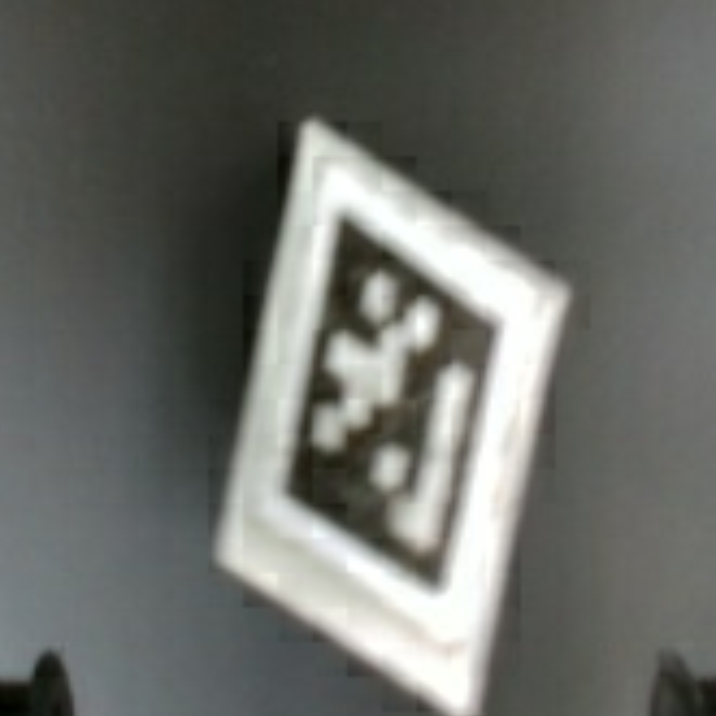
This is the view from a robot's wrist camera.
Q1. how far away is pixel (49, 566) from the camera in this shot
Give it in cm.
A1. I'd say 10.5 centimetres.

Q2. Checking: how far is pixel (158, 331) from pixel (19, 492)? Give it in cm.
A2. Roughly 2.6 centimetres in a straight line.

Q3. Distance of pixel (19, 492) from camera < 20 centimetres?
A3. Yes.

